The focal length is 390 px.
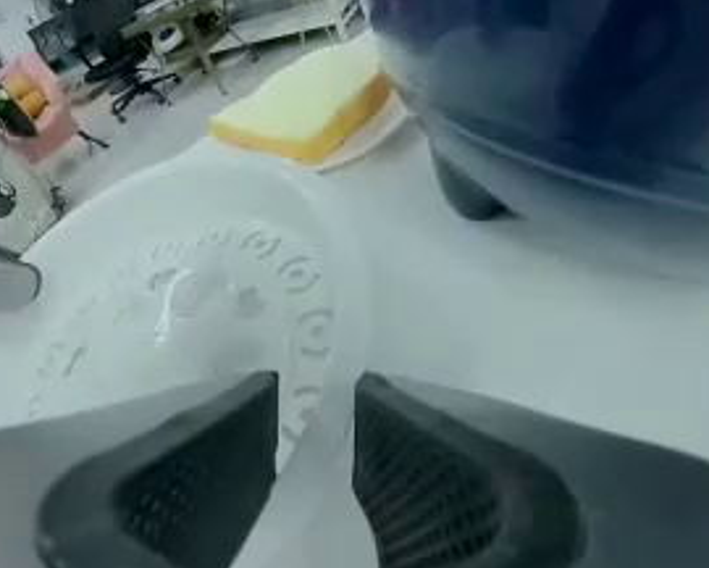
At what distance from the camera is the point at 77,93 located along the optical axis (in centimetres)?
301.2

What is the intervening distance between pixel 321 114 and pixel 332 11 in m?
2.639

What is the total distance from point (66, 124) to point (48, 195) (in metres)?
0.575

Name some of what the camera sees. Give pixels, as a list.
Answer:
- tray (169,303)

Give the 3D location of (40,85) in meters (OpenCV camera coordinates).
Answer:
(-2.310, -1.336, 2.130)

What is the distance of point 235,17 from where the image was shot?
283.4 cm

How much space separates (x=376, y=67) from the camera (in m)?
0.255

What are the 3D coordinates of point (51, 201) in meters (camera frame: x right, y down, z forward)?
(-1.881, -0.427, 2.027)

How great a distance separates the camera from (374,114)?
25.2 cm

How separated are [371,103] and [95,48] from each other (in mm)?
3771

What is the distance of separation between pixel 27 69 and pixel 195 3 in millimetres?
1535

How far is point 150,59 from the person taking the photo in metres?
2.753

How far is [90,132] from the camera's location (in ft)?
8.834

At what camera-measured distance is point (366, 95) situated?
243mm

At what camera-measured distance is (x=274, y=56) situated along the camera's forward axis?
8.137 ft
